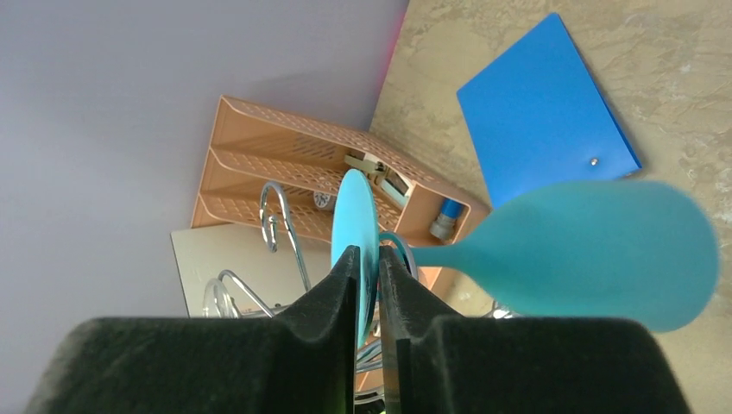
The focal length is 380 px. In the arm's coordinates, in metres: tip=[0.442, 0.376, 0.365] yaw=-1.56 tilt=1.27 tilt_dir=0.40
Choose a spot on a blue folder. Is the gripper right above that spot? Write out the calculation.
Blue folder: at (547, 135)
Going straight down, the gripper lands at: (369, 251)
Gap right in the picture ≈ -0.070 m, ignoring height (the point only appears right of the landing spot because of the viewpoint)
Gap up in the picture ≈ 0.156 m
Picture right, in the arm's axes = (cos(yaw), sin(yaw)) = (cos(-1.56), sin(-1.56)) = (0.011, -1.000)
Picture up, in the arm's axes = (-sin(yaw), cos(yaw)) = (1.000, 0.011)
Move = gap right × picture right + gap up × picture up = -0.070 × (0.011, -1.000) + 0.156 × (1.000, 0.011) = (0.155, 0.072) m
New position = tip + move = (0.442, 0.376) + (0.155, 0.072) = (0.597, 0.448) m
Length of the move = √(0.155² + 0.072²) = 0.171 m
Lined up (within 0.02 m)? 0.171 ≥ 0.02, so no
